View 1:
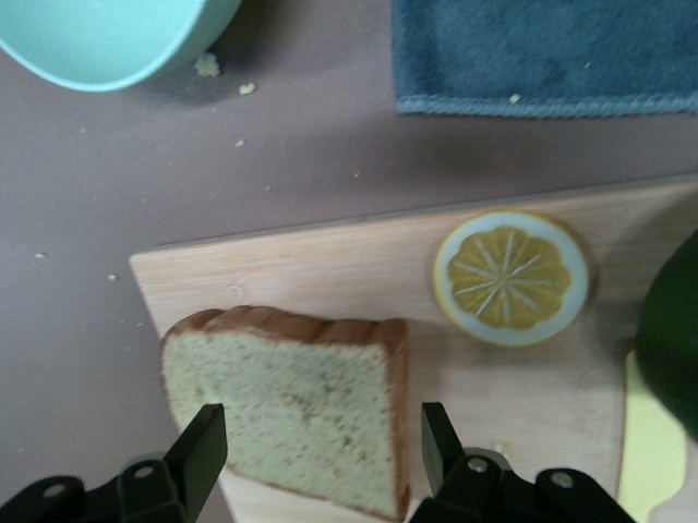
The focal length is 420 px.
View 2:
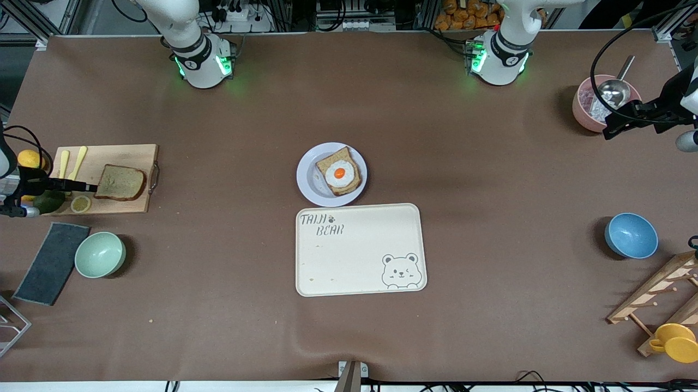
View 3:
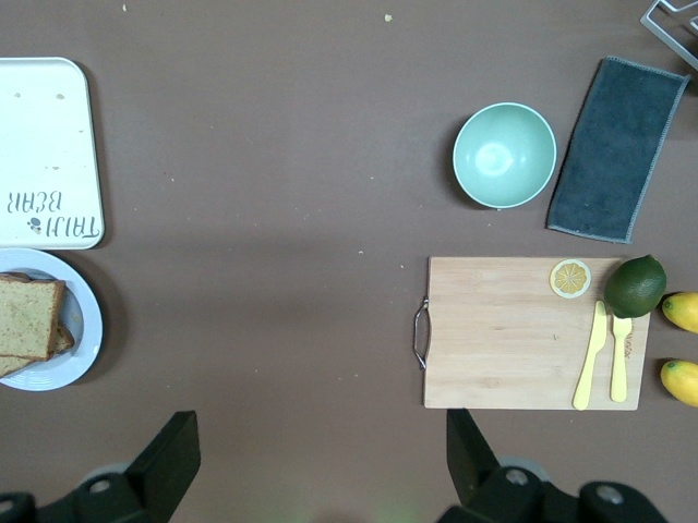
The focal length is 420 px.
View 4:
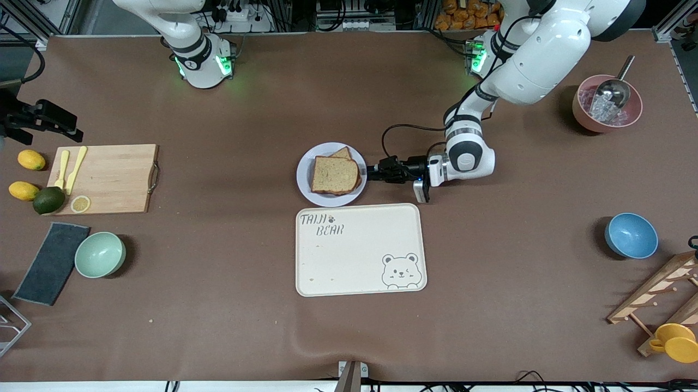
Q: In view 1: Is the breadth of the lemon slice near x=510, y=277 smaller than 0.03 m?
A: no
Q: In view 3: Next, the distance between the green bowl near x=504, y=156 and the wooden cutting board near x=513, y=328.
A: approximately 0.250 m
